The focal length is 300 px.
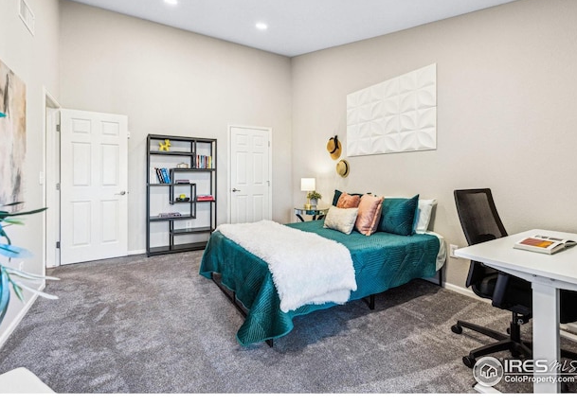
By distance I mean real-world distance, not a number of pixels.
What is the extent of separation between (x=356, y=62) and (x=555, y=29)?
88.0 inches

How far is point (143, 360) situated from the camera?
1871 millimetres

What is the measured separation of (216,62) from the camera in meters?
4.94

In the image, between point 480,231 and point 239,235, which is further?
point 239,235

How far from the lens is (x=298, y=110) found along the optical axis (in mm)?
5494

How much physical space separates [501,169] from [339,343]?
86.9 inches

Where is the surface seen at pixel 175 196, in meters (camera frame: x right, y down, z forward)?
(-1.79, -0.10, 4.68)

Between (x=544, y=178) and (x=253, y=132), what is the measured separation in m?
4.10

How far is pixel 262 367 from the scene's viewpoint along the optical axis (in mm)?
1813

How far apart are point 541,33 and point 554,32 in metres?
0.09

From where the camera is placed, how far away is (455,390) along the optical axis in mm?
1633

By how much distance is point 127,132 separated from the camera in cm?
425

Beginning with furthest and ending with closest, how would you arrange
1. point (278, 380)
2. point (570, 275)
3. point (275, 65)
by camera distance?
point (275, 65) > point (278, 380) > point (570, 275)

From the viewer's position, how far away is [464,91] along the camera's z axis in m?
3.05

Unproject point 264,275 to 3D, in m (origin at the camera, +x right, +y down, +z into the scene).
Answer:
(-0.17, 0.52, 2.08)

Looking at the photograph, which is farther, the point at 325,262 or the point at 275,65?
the point at 275,65

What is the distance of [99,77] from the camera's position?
408cm

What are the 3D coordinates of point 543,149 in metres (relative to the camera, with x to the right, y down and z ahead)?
(2.17, -0.45, 2.54)

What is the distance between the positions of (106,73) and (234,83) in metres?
1.92

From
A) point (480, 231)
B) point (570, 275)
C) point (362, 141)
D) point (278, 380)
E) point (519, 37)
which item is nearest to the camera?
point (570, 275)

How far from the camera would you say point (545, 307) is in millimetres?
1408

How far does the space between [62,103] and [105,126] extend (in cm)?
55

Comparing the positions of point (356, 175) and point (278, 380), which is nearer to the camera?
point (278, 380)
